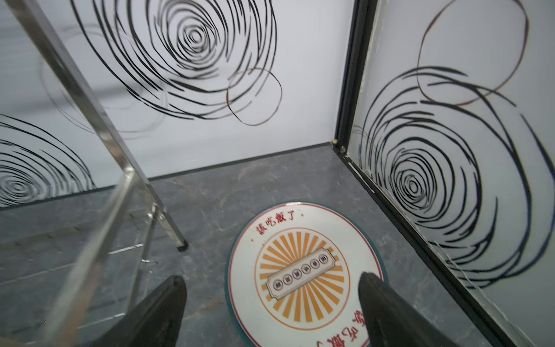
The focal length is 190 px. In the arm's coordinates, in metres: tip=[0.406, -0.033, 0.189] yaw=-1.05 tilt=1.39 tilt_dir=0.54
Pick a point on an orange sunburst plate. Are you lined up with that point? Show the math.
Orange sunburst plate: at (299, 264)
Going straight down, the gripper lands: below the image
Offset right in the image ≈ 0.023 m
Offset up in the image ≈ 0.094 m
Image right, in the arm's axes = (cos(yaw), sin(yaw)) = (cos(-1.05), sin(-1.05)) = (0.498, -0.867)
Image up, in the arm's axes = (-sin(yaw), cos(yaw)) = (0.867, 0.498)
Move = offset right × image right + offset up × image up = 0.023 × (0.498, -0.867) + 0.094 × (0.867, 0.498) = (0.093, 0.027) m
New position = tip + move = (0.406, -0.033) + (0.093, 0.027) = (0.499, -0.006) m
Length of the move = √(0.093² + 0.027²) = 0.097 m
Lined up (within 0.02 m)? 0.097 ≥ 0.02, so no
